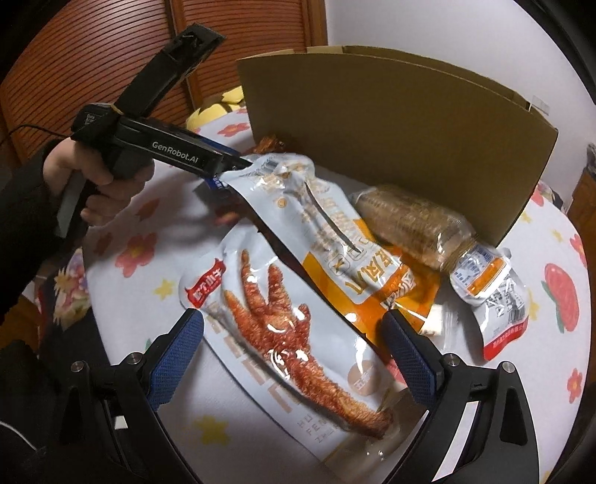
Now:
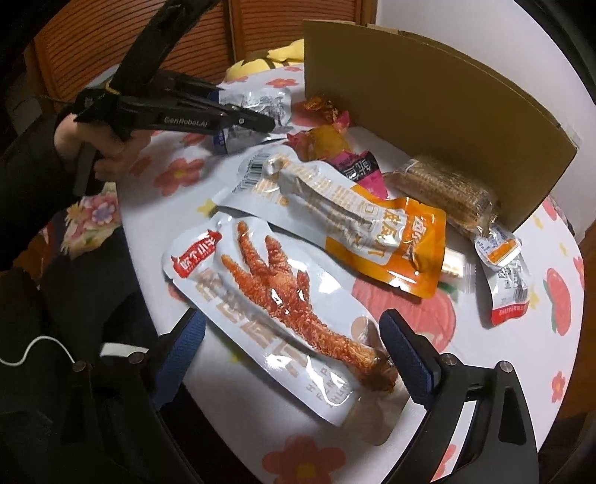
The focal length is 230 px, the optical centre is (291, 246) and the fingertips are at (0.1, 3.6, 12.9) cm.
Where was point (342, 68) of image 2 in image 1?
[283, 103]
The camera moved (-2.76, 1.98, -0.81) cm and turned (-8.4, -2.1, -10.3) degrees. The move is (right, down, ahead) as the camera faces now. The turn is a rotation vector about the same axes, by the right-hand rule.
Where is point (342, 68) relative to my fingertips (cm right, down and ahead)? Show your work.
Match in image 1: (283, 103)
Lens distortion: too large to triangulate
Depth: about 18.9 cm
Right of the camera: about 5.5 cm
Down from the camera: about -19.3 cm
From the fingertips = (right, down, depth) - fingertips = (5.5, -19.3, 18.9) - (0.1, 3.6, 12.9) = (5.4, -22.9, 6.0) cm
Is that point where the fingertips would close? no
